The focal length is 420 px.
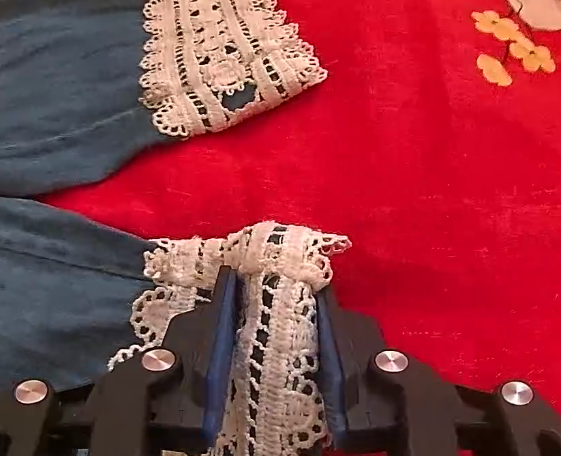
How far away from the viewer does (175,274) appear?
0.388 feet

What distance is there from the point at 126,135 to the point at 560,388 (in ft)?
0.58

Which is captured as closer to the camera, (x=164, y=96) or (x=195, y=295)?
(x=195, y=295)

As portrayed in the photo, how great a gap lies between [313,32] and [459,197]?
0.337ft

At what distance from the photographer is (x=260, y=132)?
15.2 cm

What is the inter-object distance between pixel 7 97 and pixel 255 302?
0.17m

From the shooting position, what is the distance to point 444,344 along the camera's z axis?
0.11 metres

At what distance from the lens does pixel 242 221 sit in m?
0.14

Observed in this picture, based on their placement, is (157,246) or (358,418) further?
(157,246)

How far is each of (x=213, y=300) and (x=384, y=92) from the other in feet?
0.34

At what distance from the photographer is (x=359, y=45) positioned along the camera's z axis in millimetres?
166

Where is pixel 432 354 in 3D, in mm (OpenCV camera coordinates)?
(41, 35, 105)

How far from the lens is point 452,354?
10.4 centimetres

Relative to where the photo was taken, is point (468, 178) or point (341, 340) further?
point (468, 178)

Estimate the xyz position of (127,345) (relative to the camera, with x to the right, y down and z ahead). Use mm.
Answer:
(-45, 36, 116)

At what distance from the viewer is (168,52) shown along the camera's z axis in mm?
182

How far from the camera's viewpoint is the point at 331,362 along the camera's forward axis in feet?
0.27
